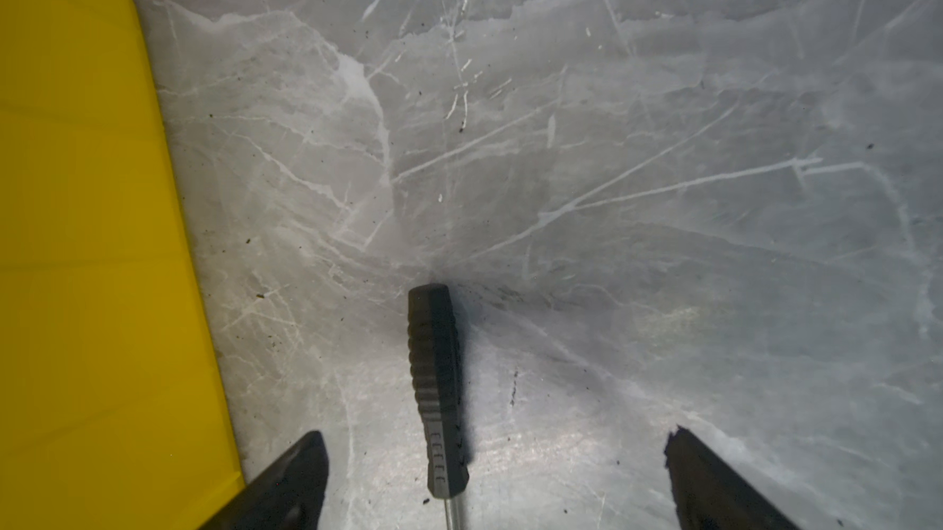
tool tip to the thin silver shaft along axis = 2.2 cm
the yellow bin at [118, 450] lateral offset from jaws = left by 11.9 cm
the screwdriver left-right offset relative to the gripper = left by 2.1 cm
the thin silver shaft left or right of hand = left
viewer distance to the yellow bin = 11.3 cm
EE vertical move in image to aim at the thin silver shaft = down
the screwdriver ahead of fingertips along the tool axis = 3.4 cm
